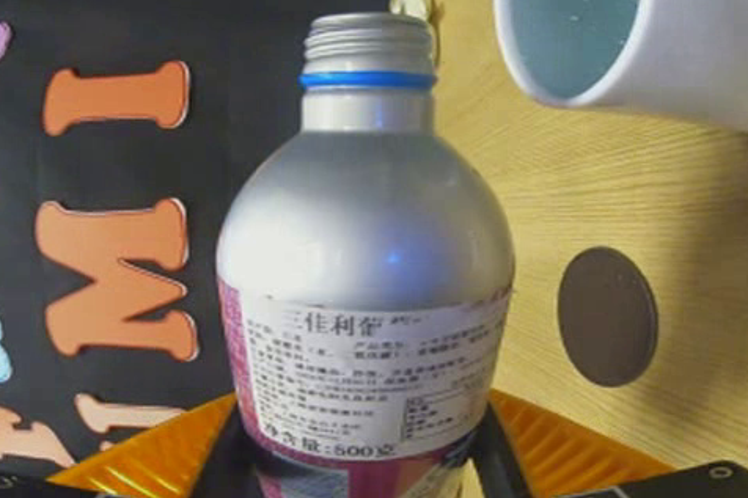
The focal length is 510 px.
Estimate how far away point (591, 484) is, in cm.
8.2
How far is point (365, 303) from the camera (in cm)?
9.0
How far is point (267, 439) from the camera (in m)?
0.111
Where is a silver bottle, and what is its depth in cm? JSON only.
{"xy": [363, 236], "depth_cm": 9.1}
